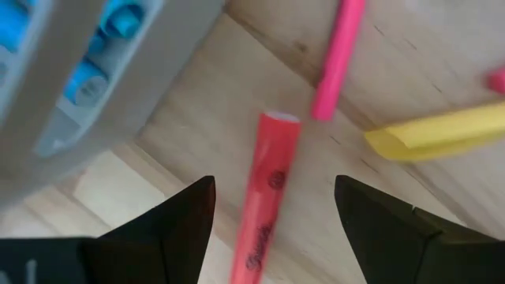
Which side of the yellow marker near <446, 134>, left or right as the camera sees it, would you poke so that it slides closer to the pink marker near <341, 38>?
right
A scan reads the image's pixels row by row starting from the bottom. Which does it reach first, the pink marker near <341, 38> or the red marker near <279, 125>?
the red marker
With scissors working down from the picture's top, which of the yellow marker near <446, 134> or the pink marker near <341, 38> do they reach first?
the pink marker
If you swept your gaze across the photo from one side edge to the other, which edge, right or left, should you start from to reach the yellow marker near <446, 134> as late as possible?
left
